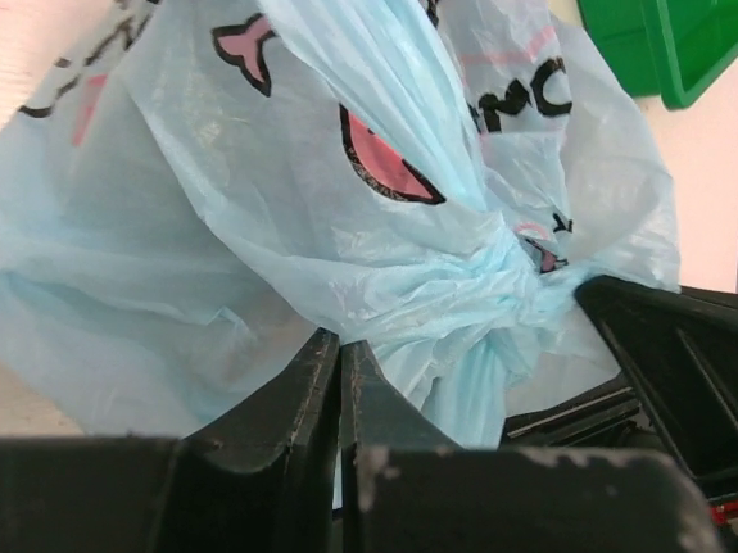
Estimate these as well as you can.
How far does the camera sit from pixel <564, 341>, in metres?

Around 0.213 metres.

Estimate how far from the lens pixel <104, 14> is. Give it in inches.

Around 8.7 inches.

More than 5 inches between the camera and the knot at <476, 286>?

Yes

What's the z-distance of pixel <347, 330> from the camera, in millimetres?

Somewhere near 138 millimetres.

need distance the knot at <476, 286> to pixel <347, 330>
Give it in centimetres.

I get 4.6 centimetres.

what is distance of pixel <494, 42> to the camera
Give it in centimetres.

18.3 centimetres from the camera.

